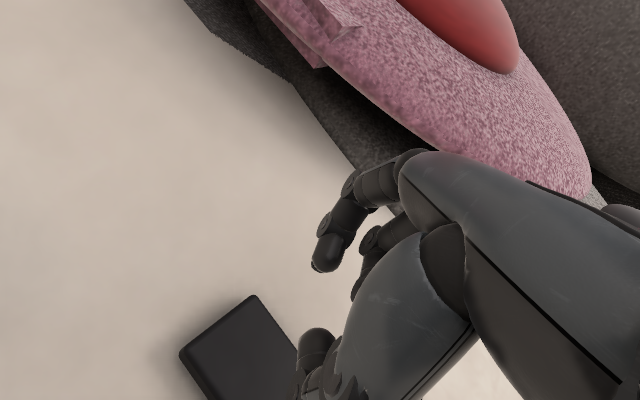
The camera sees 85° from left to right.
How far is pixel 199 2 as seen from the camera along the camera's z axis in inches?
16.92

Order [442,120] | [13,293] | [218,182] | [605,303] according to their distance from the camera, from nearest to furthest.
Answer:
[605,303]
[13,293]
[218,182]
[442,120]

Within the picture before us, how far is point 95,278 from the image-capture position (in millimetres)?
212

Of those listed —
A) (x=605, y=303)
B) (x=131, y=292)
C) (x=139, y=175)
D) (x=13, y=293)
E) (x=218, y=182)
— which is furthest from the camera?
(x=218, y=182)

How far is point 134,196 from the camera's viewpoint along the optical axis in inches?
9.96

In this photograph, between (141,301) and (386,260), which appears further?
(141,301)

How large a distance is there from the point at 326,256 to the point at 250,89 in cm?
28.1

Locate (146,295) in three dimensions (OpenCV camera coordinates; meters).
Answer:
(-0.110, 0.061, 0.223)

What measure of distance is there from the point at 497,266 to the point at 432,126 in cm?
31.1

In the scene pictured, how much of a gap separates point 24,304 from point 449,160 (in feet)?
0.734

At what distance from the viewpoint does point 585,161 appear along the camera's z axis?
1.848 ft

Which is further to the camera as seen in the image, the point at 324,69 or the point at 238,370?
the point at 324,69

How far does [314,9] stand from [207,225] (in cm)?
22.1

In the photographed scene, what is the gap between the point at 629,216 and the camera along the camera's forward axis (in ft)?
1.656

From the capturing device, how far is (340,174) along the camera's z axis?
40.2 centimetres

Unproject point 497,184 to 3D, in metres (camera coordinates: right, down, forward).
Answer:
(0.044, -0.004, 0.086)

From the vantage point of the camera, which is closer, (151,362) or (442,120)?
(151,362)

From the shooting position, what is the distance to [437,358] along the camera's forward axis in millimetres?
84

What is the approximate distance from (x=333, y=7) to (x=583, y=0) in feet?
2.485

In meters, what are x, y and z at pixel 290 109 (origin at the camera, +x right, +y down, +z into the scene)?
(-0.035, -0.107, 0.416)

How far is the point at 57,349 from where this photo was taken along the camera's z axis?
185 mm

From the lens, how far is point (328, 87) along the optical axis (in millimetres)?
446
